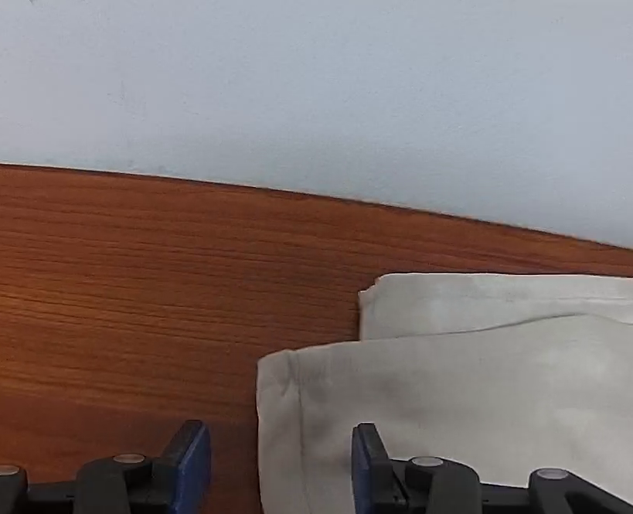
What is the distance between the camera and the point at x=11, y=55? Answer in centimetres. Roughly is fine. Approx. 19 cm.
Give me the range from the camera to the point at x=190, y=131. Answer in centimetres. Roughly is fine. Approx. 22 cm.
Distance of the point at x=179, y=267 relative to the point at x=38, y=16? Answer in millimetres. Approx. 106 mm.
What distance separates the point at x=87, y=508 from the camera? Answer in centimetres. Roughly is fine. Approx. 8 cm.
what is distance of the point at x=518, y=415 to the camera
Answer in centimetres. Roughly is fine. Approx. 17 cm.
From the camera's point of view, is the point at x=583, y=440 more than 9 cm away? Yes.
